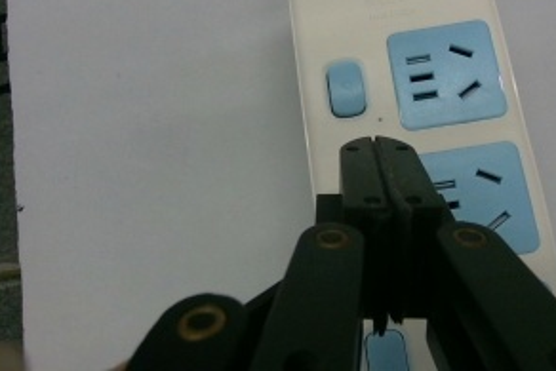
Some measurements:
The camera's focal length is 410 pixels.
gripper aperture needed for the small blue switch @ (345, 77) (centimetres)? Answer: 1.2 centimetres, roughly.
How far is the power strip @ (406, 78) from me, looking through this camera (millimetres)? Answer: 136 millimetres or so.
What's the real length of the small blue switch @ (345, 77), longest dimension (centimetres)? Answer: Roughly 1.9 centimetres at its longest.
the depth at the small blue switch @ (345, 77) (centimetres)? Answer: Somewhere near 13.7 centimetres.
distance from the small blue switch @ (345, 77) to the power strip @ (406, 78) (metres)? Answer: The distance is about 0.020 metres.
